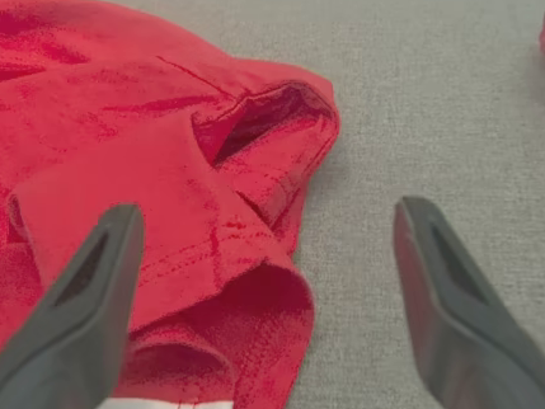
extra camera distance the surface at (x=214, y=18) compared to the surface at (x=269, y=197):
161 millimeters
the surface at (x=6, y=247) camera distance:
222 millimeters
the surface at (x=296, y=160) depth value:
232 millimeters
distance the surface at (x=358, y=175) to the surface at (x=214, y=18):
181 millimeters
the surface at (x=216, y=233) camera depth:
188 millimeters
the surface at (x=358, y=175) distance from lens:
253 millimeters
